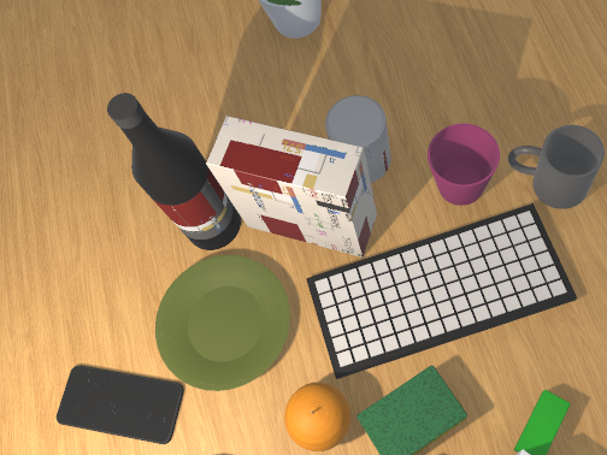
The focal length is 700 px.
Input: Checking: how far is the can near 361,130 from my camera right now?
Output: 840 millimetres
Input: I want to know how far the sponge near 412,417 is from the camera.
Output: 782 millimetres
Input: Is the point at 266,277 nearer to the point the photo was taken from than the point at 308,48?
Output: Yes
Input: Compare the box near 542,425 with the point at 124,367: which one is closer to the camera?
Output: The box near 542,425
